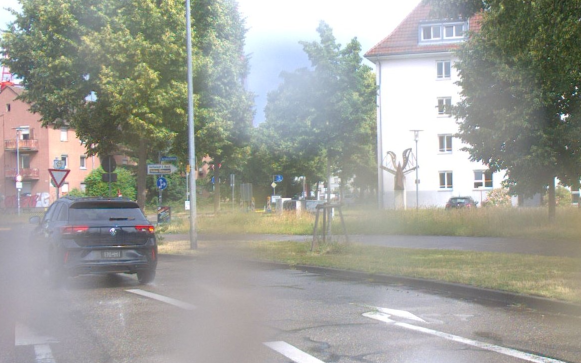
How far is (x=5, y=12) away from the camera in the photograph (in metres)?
27.3

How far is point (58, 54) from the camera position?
25800 mm

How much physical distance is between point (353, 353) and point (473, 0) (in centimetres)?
796

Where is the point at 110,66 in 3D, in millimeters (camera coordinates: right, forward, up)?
(-5532, 25726, 3399)

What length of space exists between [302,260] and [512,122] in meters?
9.59

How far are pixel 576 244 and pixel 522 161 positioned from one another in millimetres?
5038

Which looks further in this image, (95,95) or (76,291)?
(95,95)

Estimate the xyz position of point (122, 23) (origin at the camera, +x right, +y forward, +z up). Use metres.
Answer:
(-4.96, 24.72, 4.49)

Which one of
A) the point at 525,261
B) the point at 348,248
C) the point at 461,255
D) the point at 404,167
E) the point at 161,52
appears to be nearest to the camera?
the point at 525,261

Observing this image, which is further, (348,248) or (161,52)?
(161,52)

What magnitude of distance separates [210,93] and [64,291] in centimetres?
1500

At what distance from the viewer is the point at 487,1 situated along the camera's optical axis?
1448 centimetres

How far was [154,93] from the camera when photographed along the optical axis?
25.1m

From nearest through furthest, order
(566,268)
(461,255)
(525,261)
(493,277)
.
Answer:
(493,277)
(566,268)
(525,261)
(461,255)

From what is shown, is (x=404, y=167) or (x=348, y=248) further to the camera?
(x=404, y=167)

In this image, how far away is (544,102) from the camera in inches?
955

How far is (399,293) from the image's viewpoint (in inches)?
509

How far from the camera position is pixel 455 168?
61.0 m

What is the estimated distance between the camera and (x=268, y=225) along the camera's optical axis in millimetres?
34305

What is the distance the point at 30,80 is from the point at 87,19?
3.87 m

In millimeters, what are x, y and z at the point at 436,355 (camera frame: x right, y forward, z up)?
(1402, 7656, -1598)

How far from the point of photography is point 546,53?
1347 centimetres

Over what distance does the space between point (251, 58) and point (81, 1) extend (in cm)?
1559
